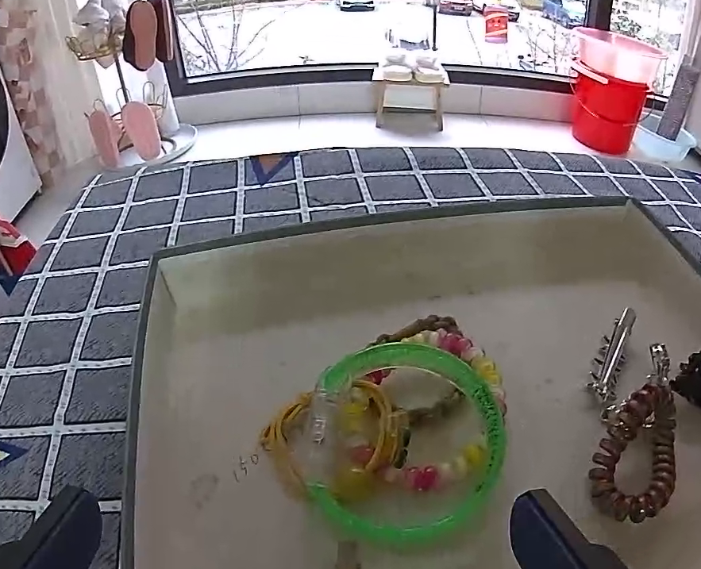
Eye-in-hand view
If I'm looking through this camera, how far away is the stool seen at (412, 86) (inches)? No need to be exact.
Approximately 67 inches

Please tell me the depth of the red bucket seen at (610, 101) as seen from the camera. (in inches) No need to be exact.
Approximately 62 inches

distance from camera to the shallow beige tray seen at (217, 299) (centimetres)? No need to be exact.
Approximately 25 centimetres

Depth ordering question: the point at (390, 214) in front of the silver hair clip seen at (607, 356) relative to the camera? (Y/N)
N

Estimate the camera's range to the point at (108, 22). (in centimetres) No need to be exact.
Approximately 131 centimetres

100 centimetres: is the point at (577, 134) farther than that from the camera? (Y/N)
Y

